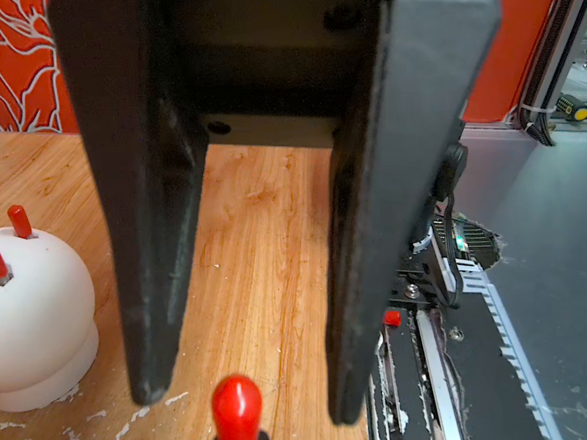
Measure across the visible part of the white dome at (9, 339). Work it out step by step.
Physical span ≈ 13.6 cm
Opposite edges: (0, 228), (15, 412)
Span in pixels = sqrt((15 - 0)^2 + (412 - 228)^2) = 185 px
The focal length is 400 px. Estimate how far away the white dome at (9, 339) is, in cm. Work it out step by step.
Depth = focal length * physical span / span in pixels = 400 * 13.6 / 185 = 29.4 cm
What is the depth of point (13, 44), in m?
0.739
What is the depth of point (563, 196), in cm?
50.1
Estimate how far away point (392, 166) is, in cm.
7.8
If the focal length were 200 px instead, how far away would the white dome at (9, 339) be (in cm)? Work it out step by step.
Depth = focal length * physical span / span in pixels = 200 * 13.6 / 185 = 14.7 cm
